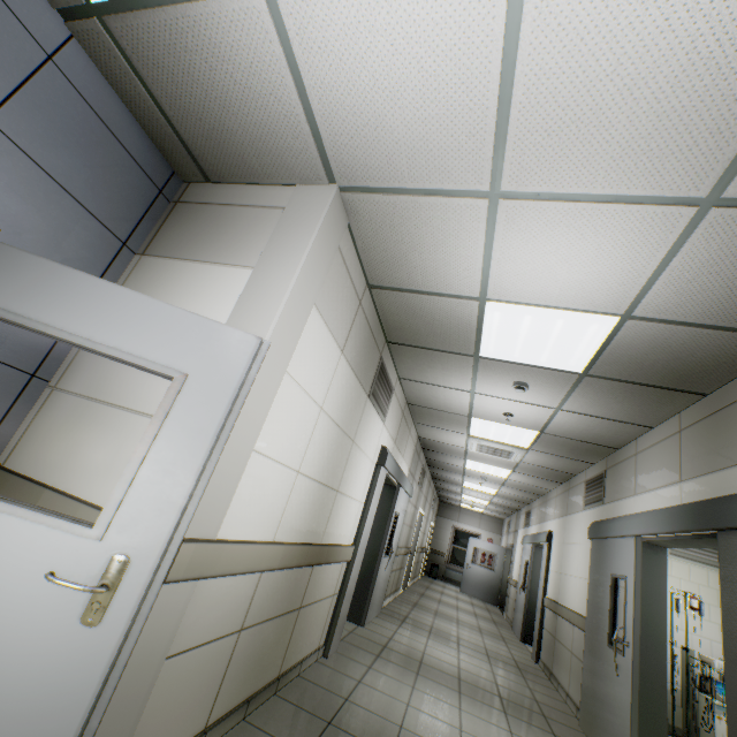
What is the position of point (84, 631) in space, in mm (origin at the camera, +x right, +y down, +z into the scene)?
(-959, 889, 1245)

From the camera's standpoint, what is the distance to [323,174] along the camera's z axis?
7.59 ft

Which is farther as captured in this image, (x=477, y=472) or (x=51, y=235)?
(x=477, y=472)

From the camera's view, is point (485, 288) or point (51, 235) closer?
point (51, 235)

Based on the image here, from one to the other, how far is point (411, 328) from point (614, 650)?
12.3 ft

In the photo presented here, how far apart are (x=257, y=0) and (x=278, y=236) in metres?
1.04

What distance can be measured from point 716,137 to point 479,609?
13120 millimetres

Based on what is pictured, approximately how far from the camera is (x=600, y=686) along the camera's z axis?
159 inches

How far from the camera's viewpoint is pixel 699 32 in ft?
4.21

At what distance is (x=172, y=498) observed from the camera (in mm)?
1422

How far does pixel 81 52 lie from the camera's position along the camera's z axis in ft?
6.64

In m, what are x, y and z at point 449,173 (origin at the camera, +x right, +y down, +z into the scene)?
(0.45, -1.09, 2.05)

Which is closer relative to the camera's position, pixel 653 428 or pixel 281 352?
pixel 281 352

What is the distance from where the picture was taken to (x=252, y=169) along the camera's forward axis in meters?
2.45

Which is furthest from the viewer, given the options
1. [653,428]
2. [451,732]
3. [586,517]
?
[586,517]

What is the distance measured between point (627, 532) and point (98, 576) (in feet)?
15.6

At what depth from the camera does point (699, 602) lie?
4234 mm

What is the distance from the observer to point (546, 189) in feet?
6.46

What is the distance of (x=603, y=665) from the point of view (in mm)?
4066

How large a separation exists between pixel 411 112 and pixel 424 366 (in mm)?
2956

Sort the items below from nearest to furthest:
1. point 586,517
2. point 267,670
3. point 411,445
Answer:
point 267,670 < point 586,517 < point 411,445

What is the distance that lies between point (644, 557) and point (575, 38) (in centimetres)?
455

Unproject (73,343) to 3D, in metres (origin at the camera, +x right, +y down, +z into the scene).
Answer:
(-1.24, -0.10, 1.55)
